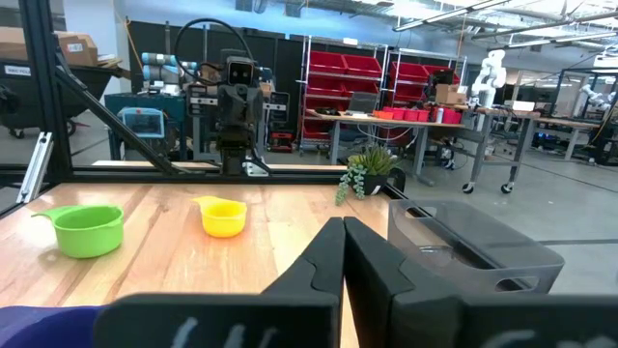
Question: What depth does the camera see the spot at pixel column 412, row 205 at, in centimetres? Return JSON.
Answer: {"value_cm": 48.6}

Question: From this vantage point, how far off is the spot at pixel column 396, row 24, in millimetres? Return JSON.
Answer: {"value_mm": 4945}

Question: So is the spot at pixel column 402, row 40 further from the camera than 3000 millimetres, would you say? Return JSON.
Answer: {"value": true}

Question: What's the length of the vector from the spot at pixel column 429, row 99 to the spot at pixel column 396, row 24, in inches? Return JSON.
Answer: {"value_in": 70.1}

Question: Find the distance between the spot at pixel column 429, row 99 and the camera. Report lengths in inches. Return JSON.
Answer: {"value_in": 153.7}

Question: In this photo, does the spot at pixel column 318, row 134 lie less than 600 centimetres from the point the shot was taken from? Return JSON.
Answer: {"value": true}

